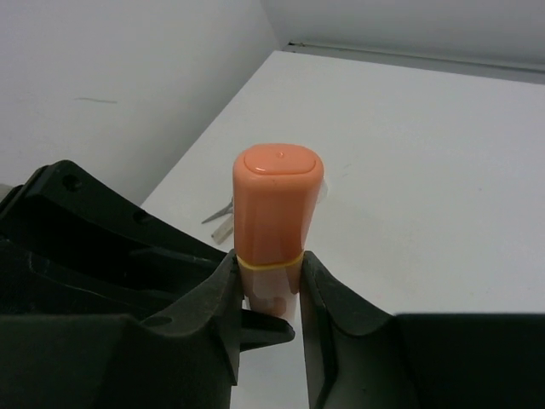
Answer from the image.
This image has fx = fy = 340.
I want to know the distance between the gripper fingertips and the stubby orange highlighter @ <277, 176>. About 0.072 metres.
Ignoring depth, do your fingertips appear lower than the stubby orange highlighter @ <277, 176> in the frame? Yes.
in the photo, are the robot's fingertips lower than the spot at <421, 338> No.
